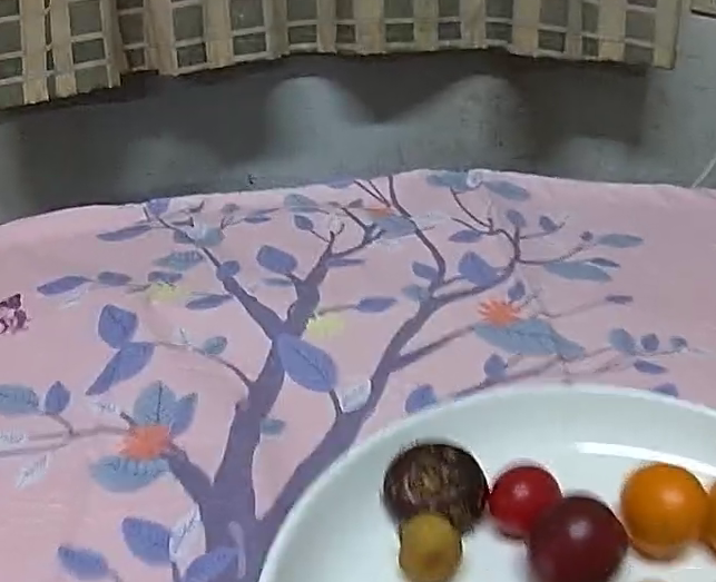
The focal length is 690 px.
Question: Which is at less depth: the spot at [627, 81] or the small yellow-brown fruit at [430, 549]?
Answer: the small yellow-brown fruit at [430, 549]

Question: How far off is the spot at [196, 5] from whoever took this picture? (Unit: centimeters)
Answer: 81.2 centimeters

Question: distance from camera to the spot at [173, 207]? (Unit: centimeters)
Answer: 60.8 centimeters

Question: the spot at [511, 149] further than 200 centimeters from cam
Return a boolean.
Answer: false

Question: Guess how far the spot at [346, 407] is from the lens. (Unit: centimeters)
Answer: 35.4 centimeters

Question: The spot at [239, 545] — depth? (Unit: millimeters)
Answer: 268 millimeters

